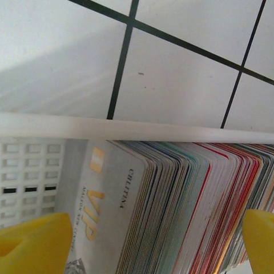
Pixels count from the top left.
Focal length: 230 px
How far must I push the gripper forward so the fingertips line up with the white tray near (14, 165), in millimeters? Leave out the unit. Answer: 26
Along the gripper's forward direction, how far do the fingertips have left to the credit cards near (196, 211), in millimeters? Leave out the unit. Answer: 14
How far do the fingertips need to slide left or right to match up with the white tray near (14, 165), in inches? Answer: left: 2.8
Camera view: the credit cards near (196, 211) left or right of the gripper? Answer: right
